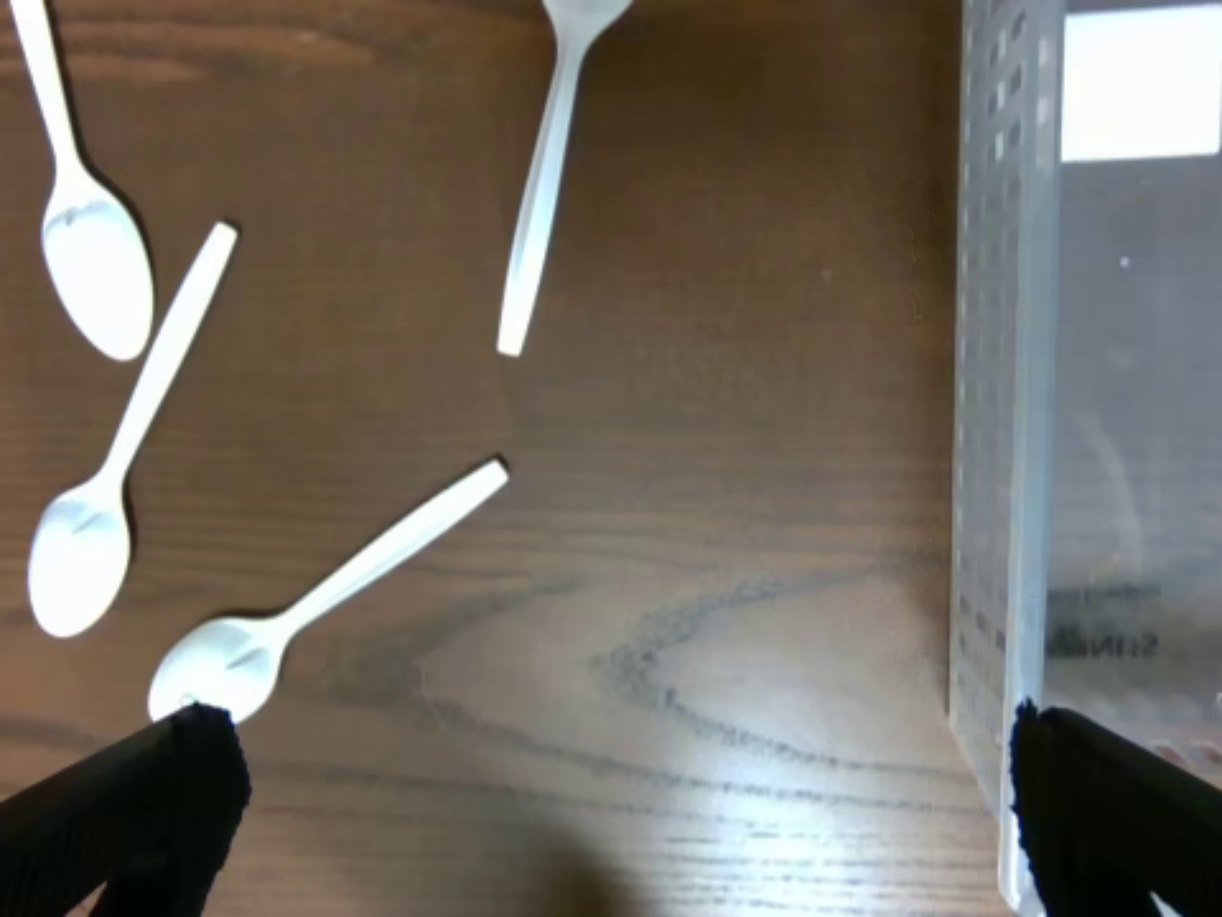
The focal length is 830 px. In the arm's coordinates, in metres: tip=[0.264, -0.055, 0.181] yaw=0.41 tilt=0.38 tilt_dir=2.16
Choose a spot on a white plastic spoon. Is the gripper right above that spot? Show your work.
White plastic spoon: at (92, 243)
Where the gripper would land: (651, 512)
Gap right in the image ≈ -0.201 m
Gap up in the image ≈ 0.092 m
Image right, in the arm's axes = (cos(yaw), sin(yaw)) = (cos(0.41), sin(0.41)) = (0.917, 0.399)
Image up, in the arm's axes = (-sin(yaw), cos(yaw)) = (-0.399, 0.917)
Move = gap right × image right + gap up × image up = -0.201 × (0.917, 0.399) + 0.092 × (-0.399, 0.917) = (-0.221, 0.004) m
Target = tip + move = (0.264, -0.055) + (-0.221, 0.004) = (0.043, -0.051) m
Length of the move = √((-0.221)² + 0.004²) = 0.221 m
Lined up (within 0.02 m)? 0.221 ≥ 0.02, so no
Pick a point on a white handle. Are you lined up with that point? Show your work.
White handle: at (184, 317)
Where the gripper would land: (651, 512)
Gap right in the image ≈ -0.168 m
Gap up in the image ≈ 0.065 m
Image right, in the arm's axes = (cos(yaw), sin(yaw)) = (cos(0.41), sin(0.41)) = (0.917, 0.399)
Image up, in the arm's axes = (-sin(yaw), cos(yaw)) = (-0.399, 0.917)
Move = gap right × image right + gap up × image up = -0.168 × (0.917, 0.399) + 0.065 × (-0.399, 0.917) = (-0.180, -0.007) m
Target = tip + move = (0.264, -0.055) + (-0.180, -0.007) = (0.084, -0.062) m
Length of the move = √((-0.180)² + (-0.007)²) = 0.180 m
Lined up (within 0.02 m)? 0.180 ≥ 0.02, so no
